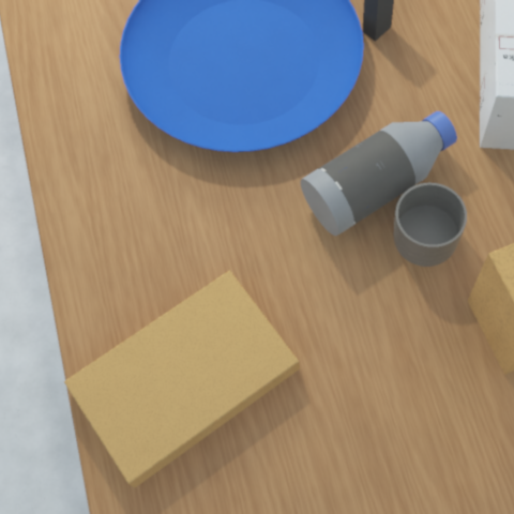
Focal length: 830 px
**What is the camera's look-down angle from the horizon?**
Approximately 67°.

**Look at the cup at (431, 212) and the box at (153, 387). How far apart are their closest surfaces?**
Approximately 11.8 cm.

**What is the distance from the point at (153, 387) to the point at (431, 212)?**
Approximately 25.6 cm.

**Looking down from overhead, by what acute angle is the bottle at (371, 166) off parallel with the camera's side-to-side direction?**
Approximately 33°.

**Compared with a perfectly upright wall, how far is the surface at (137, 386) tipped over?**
Approximately 90°.

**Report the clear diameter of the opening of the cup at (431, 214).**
Approximately 5.0 cm.

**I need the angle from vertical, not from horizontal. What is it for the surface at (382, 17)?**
Approximately 0°.

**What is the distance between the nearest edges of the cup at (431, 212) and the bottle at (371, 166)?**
Approximately 0.7 cm.

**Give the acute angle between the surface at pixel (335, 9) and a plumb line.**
Approximately 59°.

